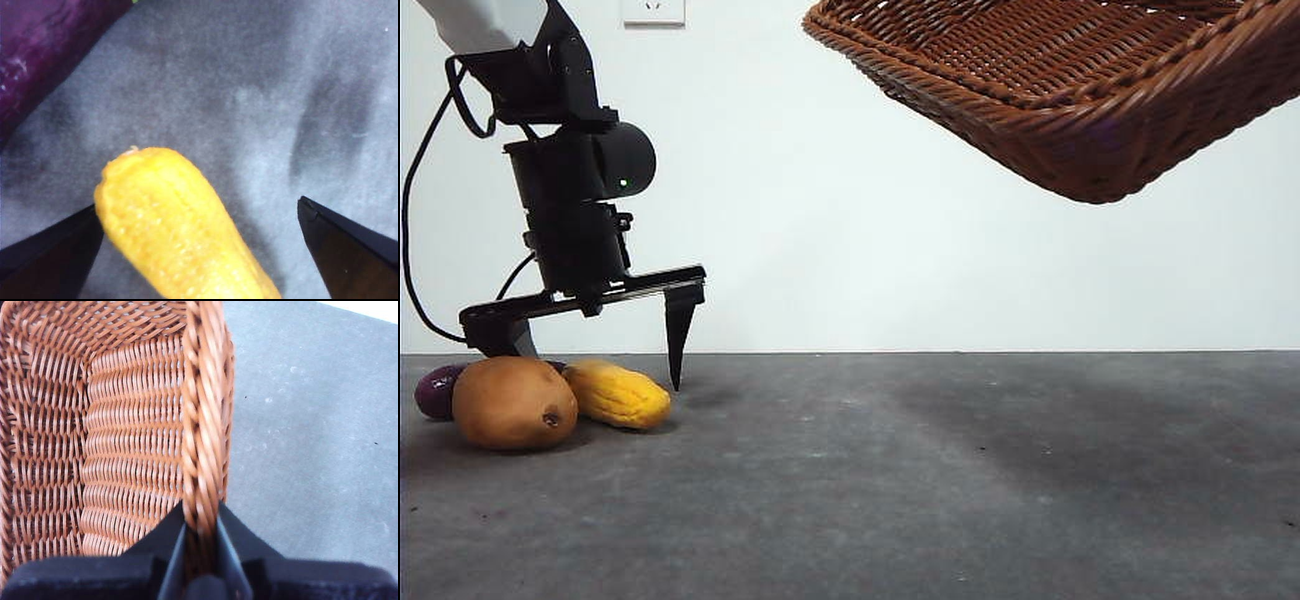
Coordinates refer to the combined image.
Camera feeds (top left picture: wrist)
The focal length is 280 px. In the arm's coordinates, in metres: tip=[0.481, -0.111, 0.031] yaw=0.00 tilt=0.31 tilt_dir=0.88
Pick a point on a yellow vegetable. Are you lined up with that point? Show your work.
Yellow vegetable: at (181, 237)
Going straight down, the gripper lands at: (203, 206)
Offset right in the picture: about -0.014 m
Offset up in the picture: about -0.003 m
Picture right, in the arm's axes = (cos(yaw), sin(yaw)) = (cos(0.00), sin(0.00)) = (1.000, 0.000)
Picture up, in the arm's axes = (-sin(yaw), cos(yaw)) = (0.000, 1.000)
Move = offset right * picture right + offset up * picture up = -0.014 * (1.000, 0.000) + (-0.003) * (0.000, 1.000) = (-0.014, -0.003) m
Target = tip + move = (0.481, -0.111) + (-0.014, -0.003) = (0.467, -0.114) m
Length of the move = sqrt((-0.014)^2 + (-0.003)^2) = 0.014 m
Lined up (within 0.02 m)? 0.014 < 0.02, so yes
